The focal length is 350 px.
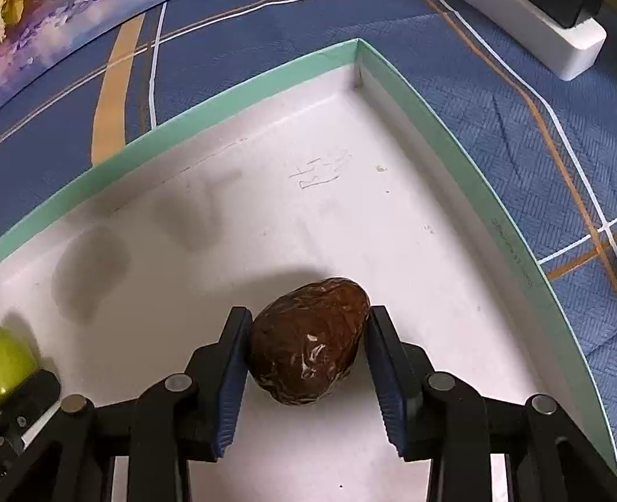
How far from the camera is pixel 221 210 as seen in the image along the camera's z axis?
15.1 cm

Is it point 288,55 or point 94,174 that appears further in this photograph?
point 288,55

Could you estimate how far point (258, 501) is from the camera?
4.37 inches

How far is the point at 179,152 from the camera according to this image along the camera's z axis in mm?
153

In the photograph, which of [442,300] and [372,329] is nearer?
[372,329]

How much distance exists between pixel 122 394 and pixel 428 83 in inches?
8.13

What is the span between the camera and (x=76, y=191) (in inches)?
5.67

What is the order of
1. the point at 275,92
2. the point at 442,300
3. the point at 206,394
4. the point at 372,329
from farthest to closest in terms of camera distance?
the point at 275,92 → the point at 442,300 → the point at 372,329 → the point at 206,394

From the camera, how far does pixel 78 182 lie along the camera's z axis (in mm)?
141

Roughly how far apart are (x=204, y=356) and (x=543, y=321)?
0.107m

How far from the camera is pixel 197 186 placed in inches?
6.18

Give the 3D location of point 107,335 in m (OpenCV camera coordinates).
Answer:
(-0.093, 0.041, 0.142)

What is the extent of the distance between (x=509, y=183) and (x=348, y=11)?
5.70 inches

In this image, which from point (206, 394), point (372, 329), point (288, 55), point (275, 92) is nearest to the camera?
point (206, 394)

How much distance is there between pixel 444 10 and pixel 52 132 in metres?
0.284

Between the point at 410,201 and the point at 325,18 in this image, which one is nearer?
the point at 410,201

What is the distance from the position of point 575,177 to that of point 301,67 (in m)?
0.137

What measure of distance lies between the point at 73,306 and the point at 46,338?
0.029 metres

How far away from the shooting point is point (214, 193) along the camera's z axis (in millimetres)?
154

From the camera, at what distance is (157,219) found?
156mm

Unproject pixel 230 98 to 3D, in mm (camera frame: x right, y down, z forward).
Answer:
(-34, -66, 140)

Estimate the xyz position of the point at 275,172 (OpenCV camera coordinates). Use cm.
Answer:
(-1.4, -3.4, 15.2)

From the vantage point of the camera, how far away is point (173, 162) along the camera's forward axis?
6.13 inches
